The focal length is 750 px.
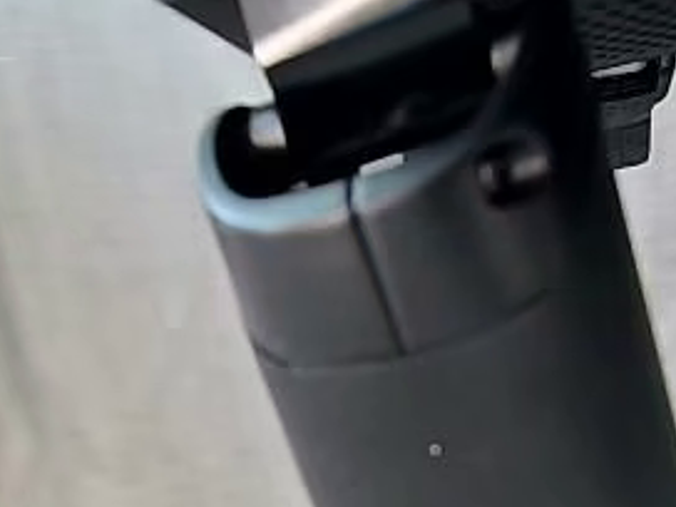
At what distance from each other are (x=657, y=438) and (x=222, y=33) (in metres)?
0.04

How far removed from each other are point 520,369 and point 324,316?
14mm

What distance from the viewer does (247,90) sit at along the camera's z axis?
862 mm

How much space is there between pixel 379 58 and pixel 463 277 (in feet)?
0.05

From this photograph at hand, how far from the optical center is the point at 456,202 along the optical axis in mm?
47

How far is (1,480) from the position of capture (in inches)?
51.03

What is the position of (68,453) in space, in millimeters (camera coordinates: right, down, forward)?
(-422, 316, 1180)

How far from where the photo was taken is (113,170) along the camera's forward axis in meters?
1.00

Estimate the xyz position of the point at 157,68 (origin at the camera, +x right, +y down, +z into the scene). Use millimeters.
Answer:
(-203, -207, 930)

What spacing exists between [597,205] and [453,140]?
11 millimetres

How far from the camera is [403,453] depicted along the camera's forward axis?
52mm

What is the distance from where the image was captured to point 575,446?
49 millimetres

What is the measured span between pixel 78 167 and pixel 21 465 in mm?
548

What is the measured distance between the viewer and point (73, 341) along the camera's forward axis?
3.667 ft

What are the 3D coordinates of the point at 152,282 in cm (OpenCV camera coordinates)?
(-23.7, 4.1, 100.0)

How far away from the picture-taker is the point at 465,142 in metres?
0.05

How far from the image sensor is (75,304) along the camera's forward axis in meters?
1.10
